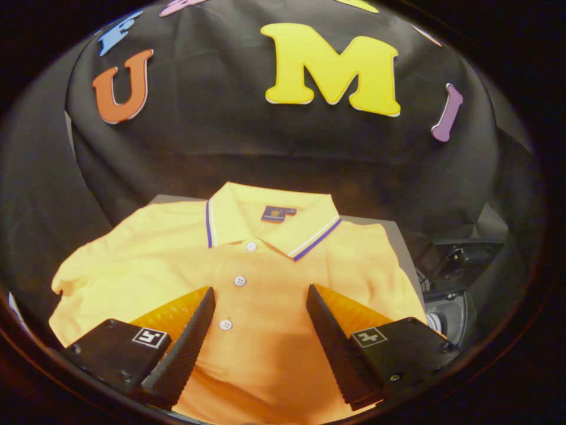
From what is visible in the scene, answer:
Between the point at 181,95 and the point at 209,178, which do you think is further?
the point at 209,178

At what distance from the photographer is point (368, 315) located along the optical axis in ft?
0.311

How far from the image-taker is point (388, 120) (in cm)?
38.5

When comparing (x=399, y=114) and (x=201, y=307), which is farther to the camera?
(x=399, y=114)

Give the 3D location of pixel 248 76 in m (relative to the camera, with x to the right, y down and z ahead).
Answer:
(-0.065, -0.348, 0.320)

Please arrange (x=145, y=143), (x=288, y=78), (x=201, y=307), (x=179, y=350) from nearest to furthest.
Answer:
1. (x=179, y=350)
2. (x=201, y=307)
3. (x=288, y=78)
4. (x=145, y=143)

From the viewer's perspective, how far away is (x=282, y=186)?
1.903 ft

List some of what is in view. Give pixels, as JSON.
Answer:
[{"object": "yellow polo shirt", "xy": [259, 277]}, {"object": "small dark label", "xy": [276, 213]}]

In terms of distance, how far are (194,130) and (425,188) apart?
75.1 cm

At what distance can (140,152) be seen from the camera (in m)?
0.464

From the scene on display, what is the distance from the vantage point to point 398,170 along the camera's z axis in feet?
1.661

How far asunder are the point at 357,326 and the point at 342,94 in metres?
0.457

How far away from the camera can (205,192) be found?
598 millimetres

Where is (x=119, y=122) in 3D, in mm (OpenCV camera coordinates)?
(-497, -339, 374)

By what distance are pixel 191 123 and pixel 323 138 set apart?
0.341m

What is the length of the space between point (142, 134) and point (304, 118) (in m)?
0.463

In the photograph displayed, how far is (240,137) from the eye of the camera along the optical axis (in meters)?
0.460

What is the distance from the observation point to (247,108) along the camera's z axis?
0.392 metres
